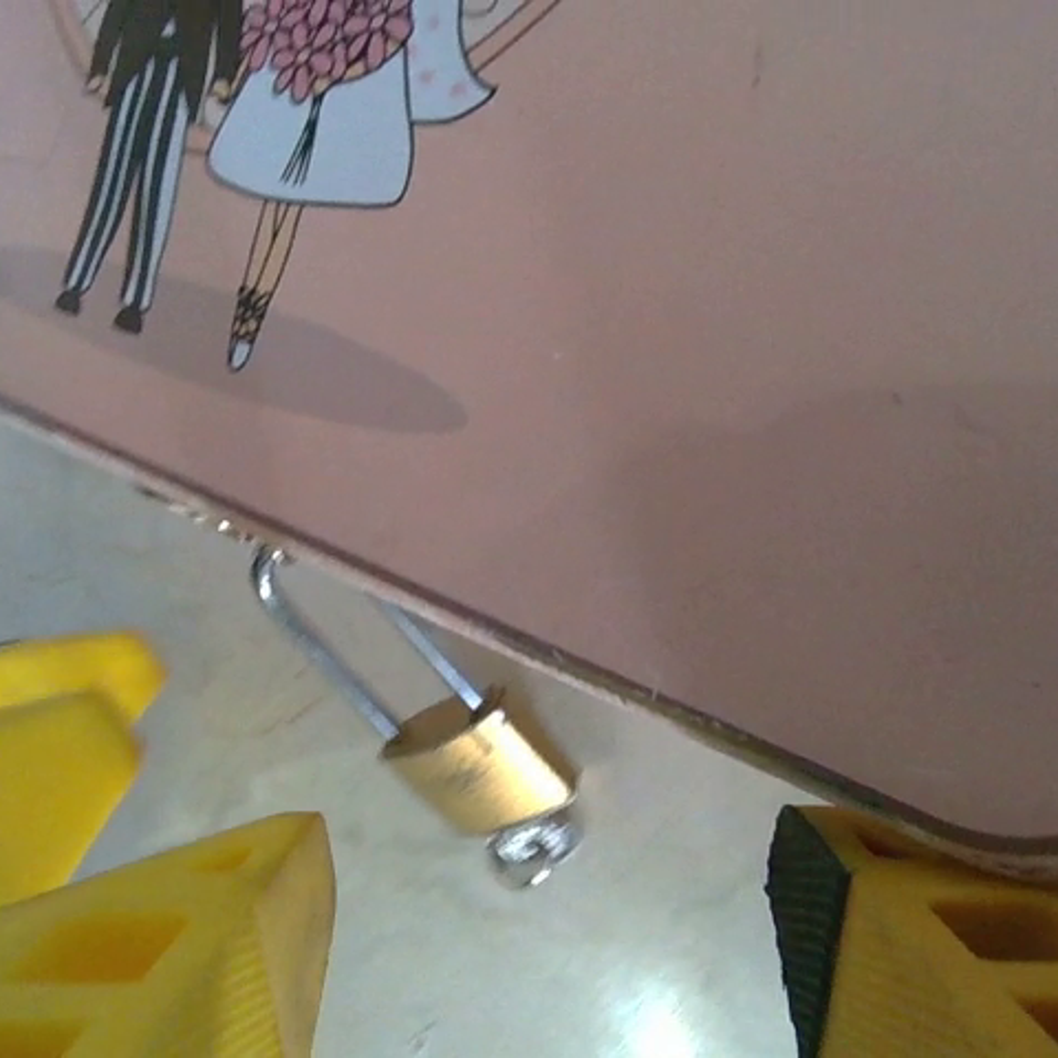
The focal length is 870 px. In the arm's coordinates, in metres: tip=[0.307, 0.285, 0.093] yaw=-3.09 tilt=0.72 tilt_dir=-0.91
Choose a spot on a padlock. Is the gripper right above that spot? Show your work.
Padlock: pixel (479, 761)
Spot straight below the gripper: (745, 757)
Gap right in the image ~ -0.057 m
Gap up in the image ~ -0.003 m
Image right, in the arm's axes = (cos(yaw), sin(yaw)) = (cos(-3.09), sin(-3.09)) = (-0.999, -0.052)
Image up, in the arm's axes = (-sin(yaw), cos(yaw)) = (0.052, -0.999)
Move = gap right * image right + gap up * image up = -0.057 * (-0.999, -0.052) + (-0.003) * (0.052, -0.999) = (0.057, 0.006) m
New position = tip + move = (0.307, 0.285) + (0.057, 0.006) = (0.364, 0.291) m
Length of the move = sqrt(0.057**2 + 0.006**2) = 0.057 m
Lined up (within 0.02 m)? 0.057 >= 0.02, so no
